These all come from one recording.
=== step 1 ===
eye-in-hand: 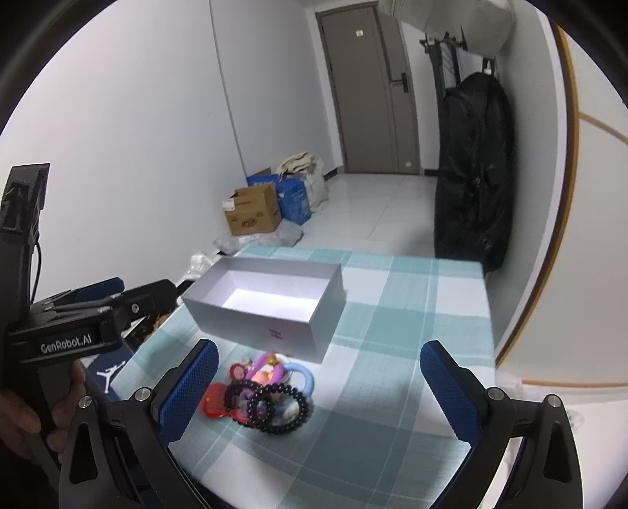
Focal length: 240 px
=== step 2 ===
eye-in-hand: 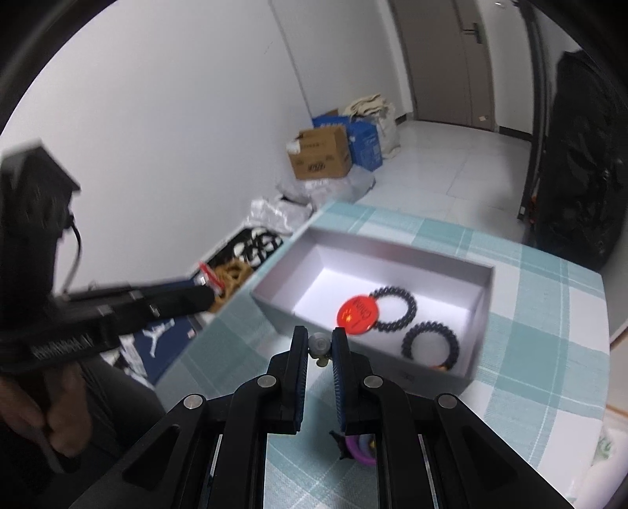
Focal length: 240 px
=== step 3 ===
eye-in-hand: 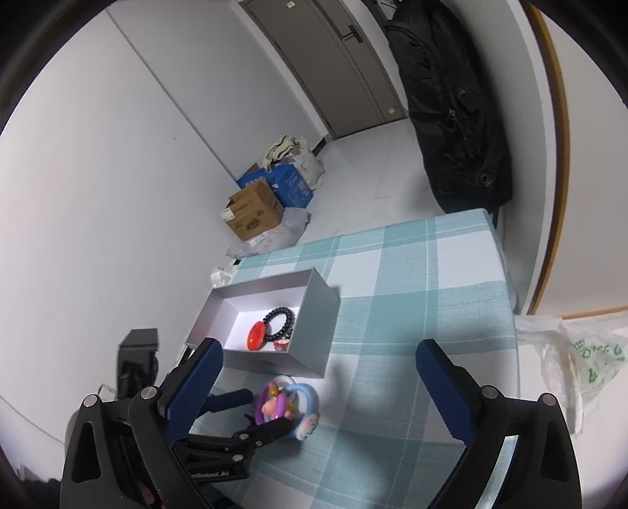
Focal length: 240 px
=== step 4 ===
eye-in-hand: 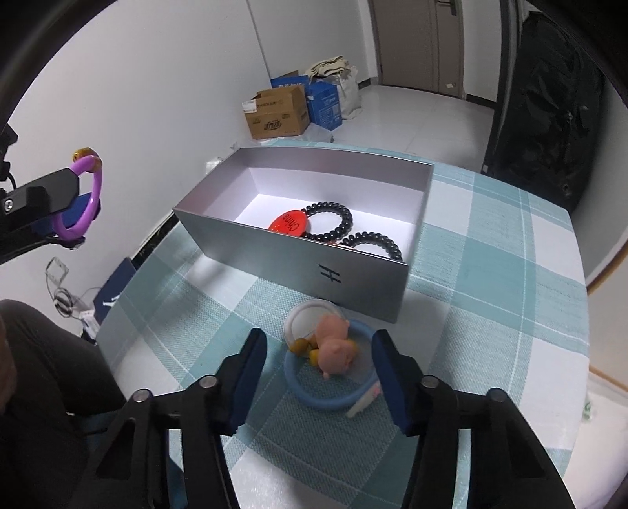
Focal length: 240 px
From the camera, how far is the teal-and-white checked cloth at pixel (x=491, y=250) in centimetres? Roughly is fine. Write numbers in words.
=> Seventeen centimetres.
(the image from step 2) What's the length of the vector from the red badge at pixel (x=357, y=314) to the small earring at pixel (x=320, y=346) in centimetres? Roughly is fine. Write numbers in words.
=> Eleven centimetres.
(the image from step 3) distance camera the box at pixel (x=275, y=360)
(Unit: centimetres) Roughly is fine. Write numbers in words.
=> Twenty-one centimetres.
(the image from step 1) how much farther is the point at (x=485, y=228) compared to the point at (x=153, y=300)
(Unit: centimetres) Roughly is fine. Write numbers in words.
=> Twenty-six centimetres.
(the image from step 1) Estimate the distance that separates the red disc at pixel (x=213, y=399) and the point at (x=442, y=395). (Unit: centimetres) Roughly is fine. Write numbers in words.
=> Twenty-two centimetres.
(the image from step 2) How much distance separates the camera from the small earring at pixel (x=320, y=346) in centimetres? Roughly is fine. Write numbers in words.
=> Twelve centimetres.
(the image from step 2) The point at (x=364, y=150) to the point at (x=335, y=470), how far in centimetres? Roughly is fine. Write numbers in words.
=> One hundred thirty-six centimetres.
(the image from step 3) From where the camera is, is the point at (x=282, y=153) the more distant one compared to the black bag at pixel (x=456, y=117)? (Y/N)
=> Y.
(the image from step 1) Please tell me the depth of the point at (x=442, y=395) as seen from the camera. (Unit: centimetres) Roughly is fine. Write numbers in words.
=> Eight centimetres.
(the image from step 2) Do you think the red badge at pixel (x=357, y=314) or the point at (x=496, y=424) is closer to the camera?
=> The point at (x=496, y=424).
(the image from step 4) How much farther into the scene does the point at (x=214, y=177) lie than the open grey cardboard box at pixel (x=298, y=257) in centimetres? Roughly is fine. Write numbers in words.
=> Six centimetres.
